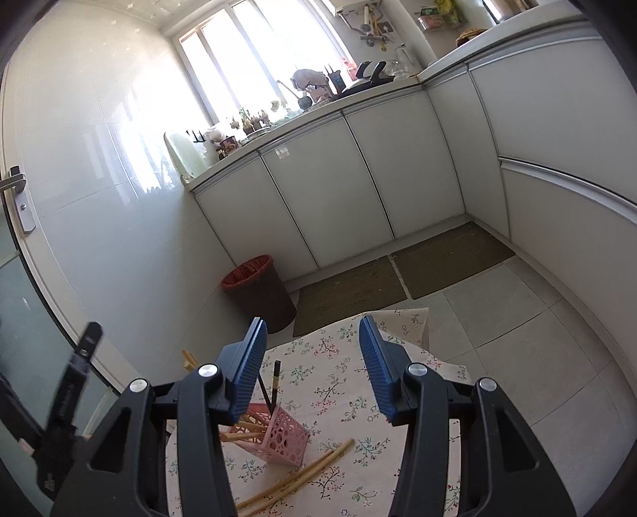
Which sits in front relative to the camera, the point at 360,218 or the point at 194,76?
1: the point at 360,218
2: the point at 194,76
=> 1
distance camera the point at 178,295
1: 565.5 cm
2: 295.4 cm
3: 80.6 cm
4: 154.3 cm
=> 3
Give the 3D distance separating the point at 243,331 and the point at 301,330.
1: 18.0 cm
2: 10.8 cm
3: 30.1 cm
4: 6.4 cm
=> 3
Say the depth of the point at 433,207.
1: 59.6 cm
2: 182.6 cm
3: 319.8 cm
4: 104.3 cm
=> 4
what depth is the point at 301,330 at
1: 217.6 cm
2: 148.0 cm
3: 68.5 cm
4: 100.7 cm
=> 4
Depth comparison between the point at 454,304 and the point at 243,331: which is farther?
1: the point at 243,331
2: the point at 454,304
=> 1
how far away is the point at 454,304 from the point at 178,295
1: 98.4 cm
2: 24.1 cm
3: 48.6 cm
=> 1
